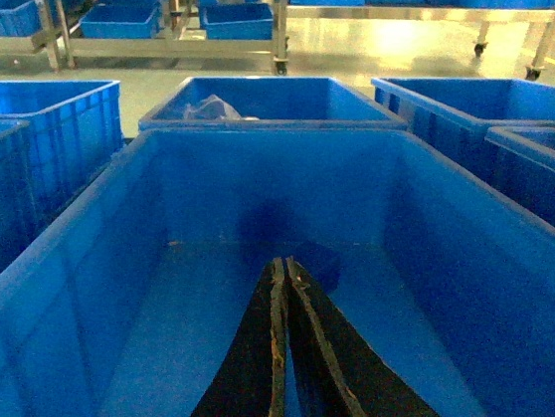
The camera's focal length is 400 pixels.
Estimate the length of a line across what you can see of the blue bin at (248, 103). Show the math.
Physical size ≈ 33.8 cm
Opposite edges: (161, 104), (373, 103)
Size in the image = sqrt((373 - 161)^2 + (104 - 103)^2) = 212 px
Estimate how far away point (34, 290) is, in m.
0.219
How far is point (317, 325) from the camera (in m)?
0.075
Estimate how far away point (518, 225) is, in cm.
27.1
